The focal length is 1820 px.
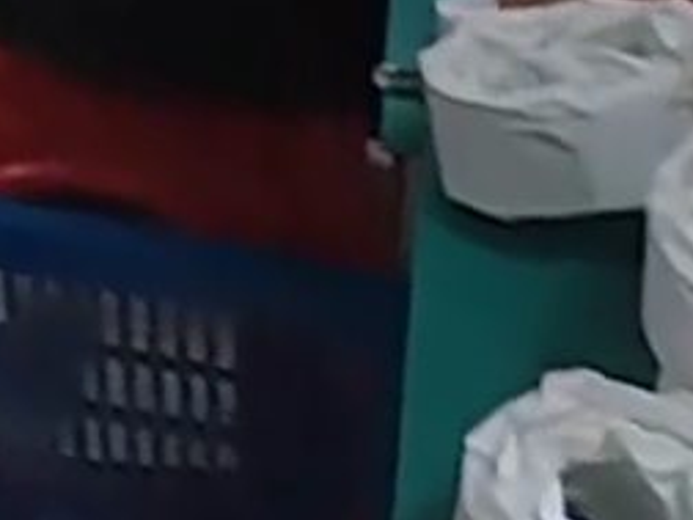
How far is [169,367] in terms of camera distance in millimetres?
1175

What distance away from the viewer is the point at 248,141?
1.119 meters

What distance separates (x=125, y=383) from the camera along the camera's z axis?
119.9 cm

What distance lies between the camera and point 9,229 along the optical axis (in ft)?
3.725

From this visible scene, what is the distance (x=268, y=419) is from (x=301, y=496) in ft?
0.242

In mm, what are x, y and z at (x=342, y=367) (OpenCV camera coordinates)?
(-3, 67, 1131)

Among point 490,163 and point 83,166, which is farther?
point 83,166

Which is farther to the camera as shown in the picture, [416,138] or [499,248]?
[416,138]

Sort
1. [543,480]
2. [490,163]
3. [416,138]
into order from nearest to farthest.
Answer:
[543,480] → [490,163] → [416,138]

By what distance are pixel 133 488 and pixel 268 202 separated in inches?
10.76

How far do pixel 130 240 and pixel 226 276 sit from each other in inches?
2.57

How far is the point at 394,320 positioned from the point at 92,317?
0.659 feet

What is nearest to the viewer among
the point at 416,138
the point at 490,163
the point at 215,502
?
the point at 490,163

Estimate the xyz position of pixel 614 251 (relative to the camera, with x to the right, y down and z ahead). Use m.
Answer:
(0.089, -0.003, 0.603)

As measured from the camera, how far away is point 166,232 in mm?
1150

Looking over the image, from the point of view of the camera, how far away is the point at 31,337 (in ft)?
3.905

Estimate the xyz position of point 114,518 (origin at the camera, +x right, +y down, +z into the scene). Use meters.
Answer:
(-0.167, 0.186, 1.300)

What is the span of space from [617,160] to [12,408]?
75.0cm

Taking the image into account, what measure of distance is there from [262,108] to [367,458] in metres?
0.240

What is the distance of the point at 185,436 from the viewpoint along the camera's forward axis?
122.7 centimetres

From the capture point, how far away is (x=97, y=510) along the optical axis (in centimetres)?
130.0

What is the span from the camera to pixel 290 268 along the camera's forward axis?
1122mm

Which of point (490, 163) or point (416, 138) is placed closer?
point (490, 163)
